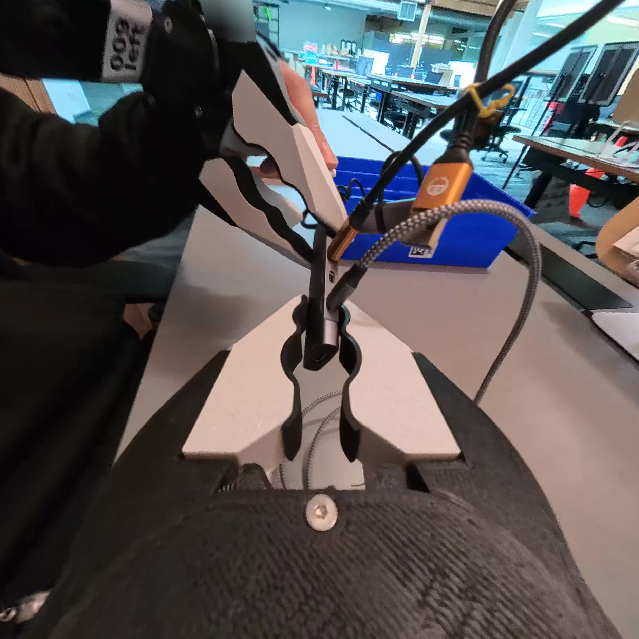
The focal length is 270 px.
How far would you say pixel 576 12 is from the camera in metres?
4.442

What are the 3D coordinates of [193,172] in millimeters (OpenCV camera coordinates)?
(-83, -98, 183)

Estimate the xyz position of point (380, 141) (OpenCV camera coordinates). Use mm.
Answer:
(246, -707, 1086)

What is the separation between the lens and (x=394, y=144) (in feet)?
3.470

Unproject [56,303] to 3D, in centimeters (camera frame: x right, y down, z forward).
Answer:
(-24.9, -1.5, 26.1)

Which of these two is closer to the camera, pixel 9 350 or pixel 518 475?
pixel 518 475

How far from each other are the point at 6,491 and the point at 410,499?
29.2 centimetres

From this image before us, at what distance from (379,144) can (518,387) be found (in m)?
1.042

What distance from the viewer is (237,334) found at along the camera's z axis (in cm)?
30.7

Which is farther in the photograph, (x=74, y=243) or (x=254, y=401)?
(x=74, y=243)

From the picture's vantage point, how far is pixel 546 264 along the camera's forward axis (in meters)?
0.508

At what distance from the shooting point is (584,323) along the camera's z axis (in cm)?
38.8

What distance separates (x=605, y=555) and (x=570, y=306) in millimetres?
346

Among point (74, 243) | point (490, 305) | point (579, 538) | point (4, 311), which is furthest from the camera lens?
point (490, 305)

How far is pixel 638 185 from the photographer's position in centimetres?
132.1

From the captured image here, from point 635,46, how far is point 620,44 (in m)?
0.105

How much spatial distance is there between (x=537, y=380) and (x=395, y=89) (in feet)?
14.936

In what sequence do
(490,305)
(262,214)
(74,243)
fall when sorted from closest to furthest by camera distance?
(262,214), (74,243), (490,305)

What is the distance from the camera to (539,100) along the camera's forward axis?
4.087 m

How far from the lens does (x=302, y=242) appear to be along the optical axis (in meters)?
0.171

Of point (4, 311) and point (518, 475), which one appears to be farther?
point (4, 311)

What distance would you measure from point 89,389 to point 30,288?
0.341ft

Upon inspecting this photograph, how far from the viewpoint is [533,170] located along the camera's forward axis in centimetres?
396.4
